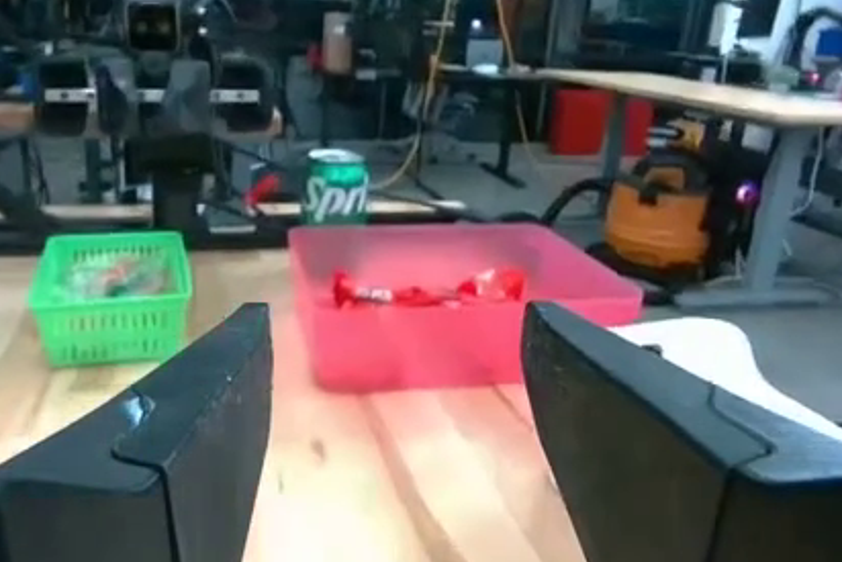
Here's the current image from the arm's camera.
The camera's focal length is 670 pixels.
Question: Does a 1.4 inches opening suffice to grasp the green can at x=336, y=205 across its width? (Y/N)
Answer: N

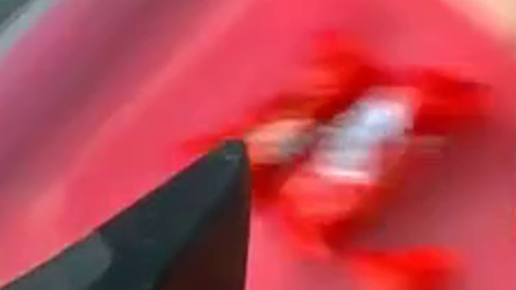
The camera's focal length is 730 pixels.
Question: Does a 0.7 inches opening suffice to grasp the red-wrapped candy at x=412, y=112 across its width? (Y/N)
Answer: N

